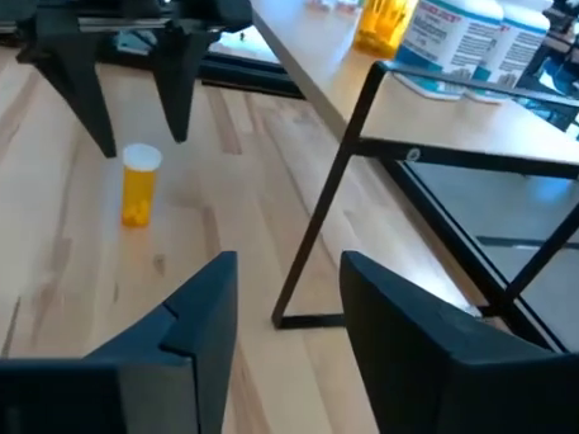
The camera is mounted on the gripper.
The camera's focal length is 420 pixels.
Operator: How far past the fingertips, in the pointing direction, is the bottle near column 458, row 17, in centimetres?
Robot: Roughly 17.7 centimetres.
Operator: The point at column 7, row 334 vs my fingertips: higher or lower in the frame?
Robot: Lower.
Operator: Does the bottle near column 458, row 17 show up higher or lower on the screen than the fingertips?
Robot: Higher.
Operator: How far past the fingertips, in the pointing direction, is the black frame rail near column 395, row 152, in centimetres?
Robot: Roughly 10.5 centimetres.
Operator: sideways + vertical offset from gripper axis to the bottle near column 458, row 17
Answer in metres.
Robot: 0.109 metres to the right, 0.074 metres up.
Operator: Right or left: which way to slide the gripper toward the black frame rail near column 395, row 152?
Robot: Right.
